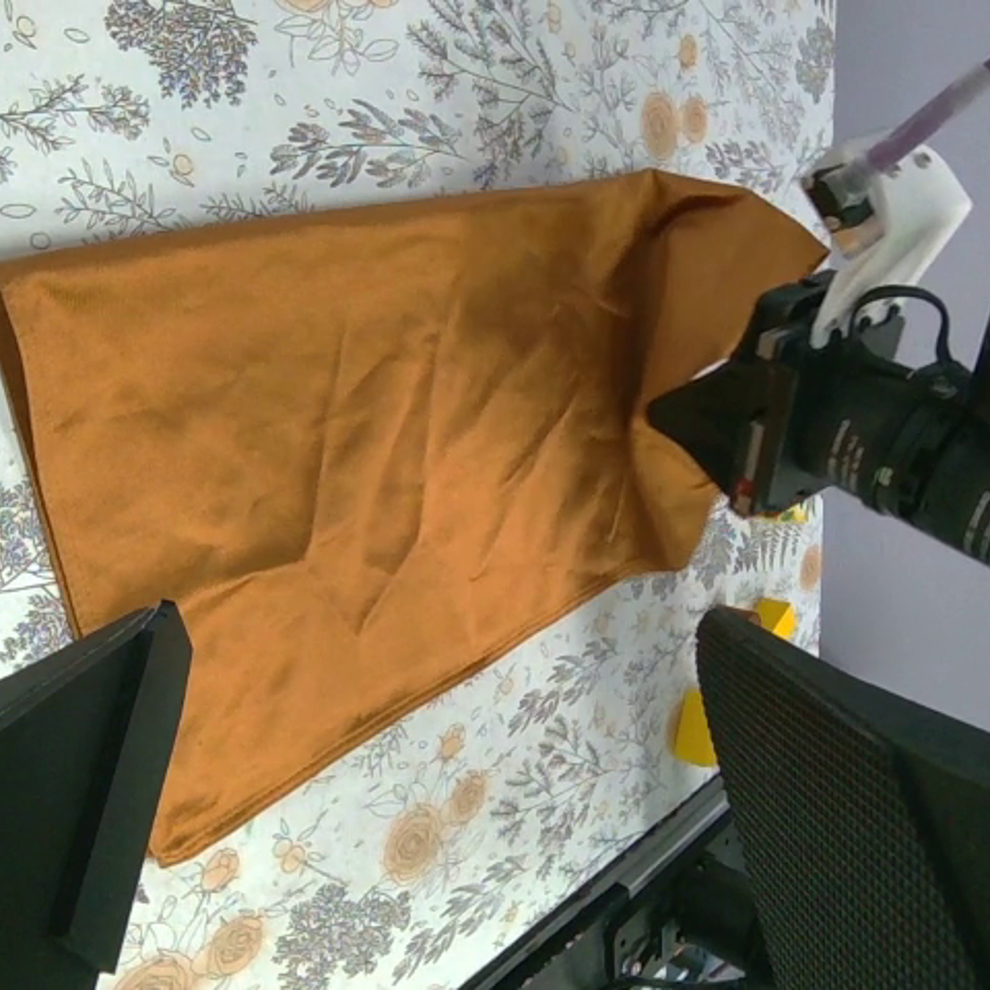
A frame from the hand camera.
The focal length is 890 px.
Operator: Is the cloth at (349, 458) right of the gripper or left of it? Format: JSON
Robot: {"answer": "left"}
Operator: How far ahead of the fingertips is the cloth, measured along the gripper's pointing direction? Give it in cm. Format: JSON
Robot: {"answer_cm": 18.9}
